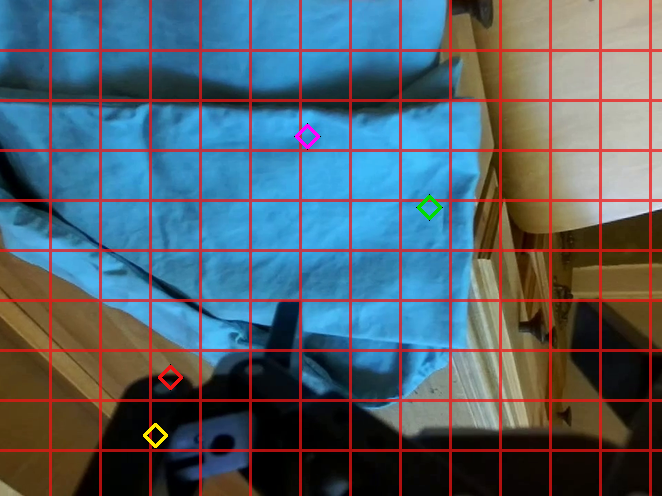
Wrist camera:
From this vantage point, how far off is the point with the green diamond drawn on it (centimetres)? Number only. 25.9
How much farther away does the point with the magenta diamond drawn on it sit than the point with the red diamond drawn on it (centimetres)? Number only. 12.2
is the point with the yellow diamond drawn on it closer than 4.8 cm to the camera Nope
